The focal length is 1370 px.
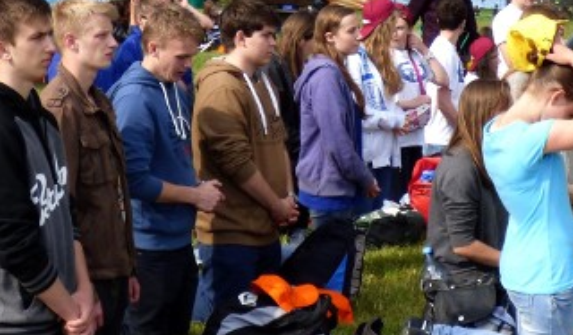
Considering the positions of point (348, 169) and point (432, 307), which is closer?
point (432, 307)

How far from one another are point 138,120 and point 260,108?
941 millimetres

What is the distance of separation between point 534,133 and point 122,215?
6.11ft

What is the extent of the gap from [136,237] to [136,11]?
3.49 meters

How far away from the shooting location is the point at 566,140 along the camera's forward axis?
5.60 meters

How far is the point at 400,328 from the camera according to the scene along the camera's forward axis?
305 inches

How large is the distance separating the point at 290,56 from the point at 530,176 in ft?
14.6

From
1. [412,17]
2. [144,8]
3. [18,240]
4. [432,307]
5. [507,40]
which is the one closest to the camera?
[18,240]

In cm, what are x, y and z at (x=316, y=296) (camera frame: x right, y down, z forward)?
(16, 68, 723)

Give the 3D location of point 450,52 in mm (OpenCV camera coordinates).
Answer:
(1342, -939, 11198)

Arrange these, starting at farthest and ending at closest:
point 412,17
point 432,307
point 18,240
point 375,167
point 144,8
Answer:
point 412,17 > point 375,167 > point 144,8 > point 432,307 > point 18,240

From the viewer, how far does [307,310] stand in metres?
7.05

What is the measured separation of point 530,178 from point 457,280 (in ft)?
3.34

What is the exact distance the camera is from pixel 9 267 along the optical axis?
483 centimetres

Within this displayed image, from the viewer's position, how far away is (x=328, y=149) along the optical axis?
8326mm

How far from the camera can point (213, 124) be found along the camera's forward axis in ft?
23.8

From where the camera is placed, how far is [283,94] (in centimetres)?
982

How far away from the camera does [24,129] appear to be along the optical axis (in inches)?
194

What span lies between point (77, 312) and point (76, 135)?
1.16 meters

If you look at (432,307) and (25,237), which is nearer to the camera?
(25,237)

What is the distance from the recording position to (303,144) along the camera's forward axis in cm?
854

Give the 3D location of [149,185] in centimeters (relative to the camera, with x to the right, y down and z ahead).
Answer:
(-66, 9, 672)

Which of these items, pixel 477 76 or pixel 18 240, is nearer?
pixel 18 240
